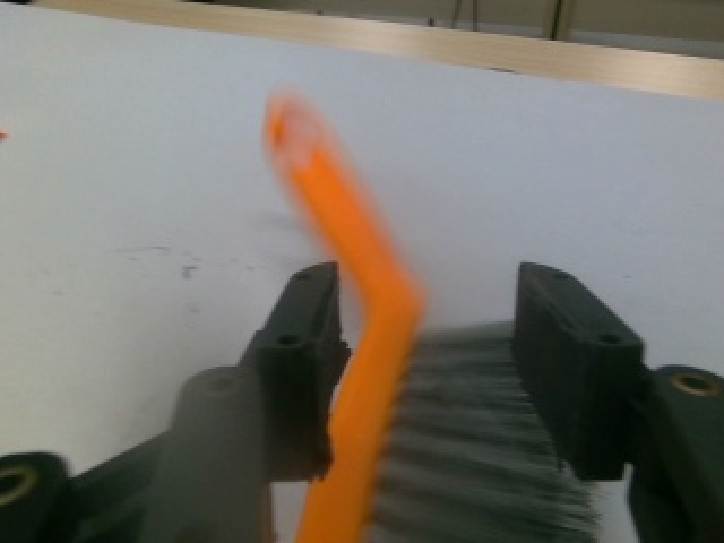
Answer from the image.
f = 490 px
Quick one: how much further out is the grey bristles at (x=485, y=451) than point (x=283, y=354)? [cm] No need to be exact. approx. 9 cm
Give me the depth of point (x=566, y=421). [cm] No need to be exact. approx. 7 cm
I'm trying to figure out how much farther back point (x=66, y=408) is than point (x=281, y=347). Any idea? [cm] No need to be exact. approx. 12 cm
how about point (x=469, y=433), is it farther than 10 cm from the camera yes
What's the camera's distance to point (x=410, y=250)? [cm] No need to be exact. approx. 23 cm
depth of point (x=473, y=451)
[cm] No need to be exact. approx. 16 cm
